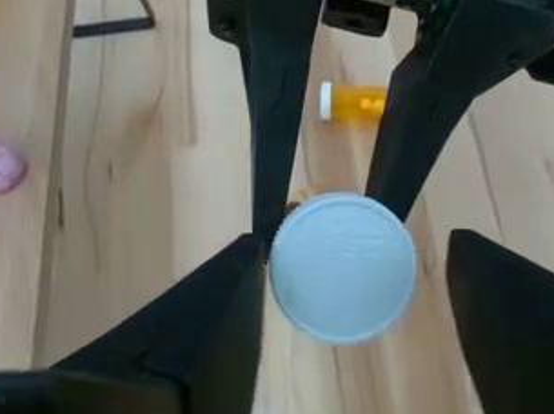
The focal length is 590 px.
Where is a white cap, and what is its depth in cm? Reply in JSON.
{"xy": [342, 266], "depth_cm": 9.9}
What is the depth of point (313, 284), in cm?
9.8
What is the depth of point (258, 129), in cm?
14.4
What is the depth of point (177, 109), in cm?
44.5
